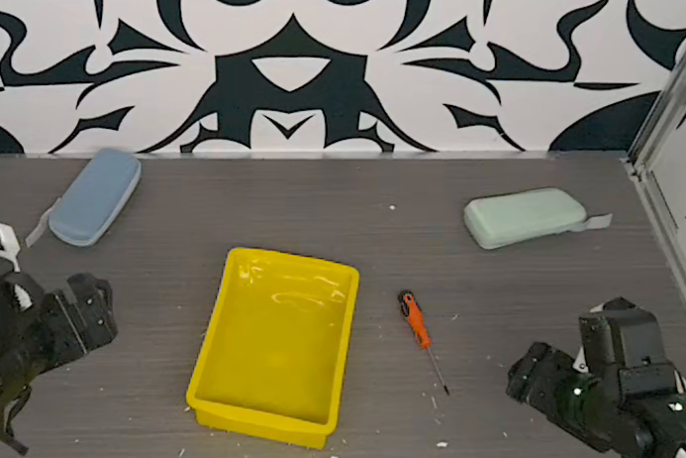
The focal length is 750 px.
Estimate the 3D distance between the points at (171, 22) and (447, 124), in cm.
48.2
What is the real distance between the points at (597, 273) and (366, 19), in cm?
51.1
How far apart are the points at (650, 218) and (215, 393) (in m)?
0.754
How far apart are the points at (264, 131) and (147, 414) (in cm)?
51.7
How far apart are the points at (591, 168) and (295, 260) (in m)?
0.569
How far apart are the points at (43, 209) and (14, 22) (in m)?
0.274
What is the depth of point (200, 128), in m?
1.244
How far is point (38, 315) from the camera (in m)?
0.660
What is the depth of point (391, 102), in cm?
120.4
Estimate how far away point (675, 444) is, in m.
0.563
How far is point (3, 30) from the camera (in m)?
1.100
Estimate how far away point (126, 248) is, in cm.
114.0
